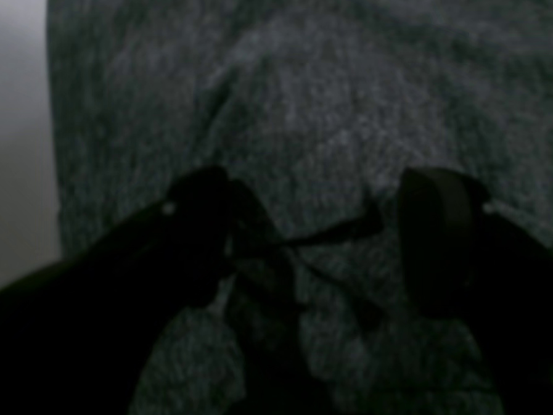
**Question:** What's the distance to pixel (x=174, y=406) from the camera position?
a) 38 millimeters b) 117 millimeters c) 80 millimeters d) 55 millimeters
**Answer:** b

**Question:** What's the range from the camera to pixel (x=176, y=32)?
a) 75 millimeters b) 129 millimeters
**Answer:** b

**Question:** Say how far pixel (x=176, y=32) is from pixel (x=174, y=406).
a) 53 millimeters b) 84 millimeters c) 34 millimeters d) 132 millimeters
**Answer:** d

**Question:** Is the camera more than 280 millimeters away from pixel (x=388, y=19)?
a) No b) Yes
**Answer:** a

